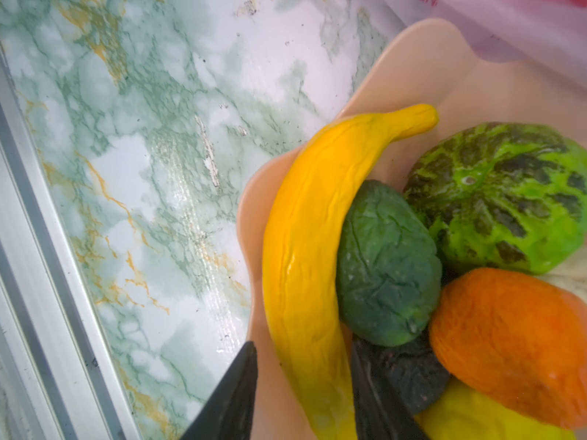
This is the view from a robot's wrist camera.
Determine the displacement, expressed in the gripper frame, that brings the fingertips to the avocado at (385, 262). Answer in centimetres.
3.5 to the right, 2.7 up, 2.0 forward
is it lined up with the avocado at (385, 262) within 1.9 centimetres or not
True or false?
false
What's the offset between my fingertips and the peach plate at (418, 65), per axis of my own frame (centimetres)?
5.3 to the right, 9.5 up, 6.3 forward
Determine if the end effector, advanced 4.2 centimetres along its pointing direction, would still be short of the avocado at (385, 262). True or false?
false
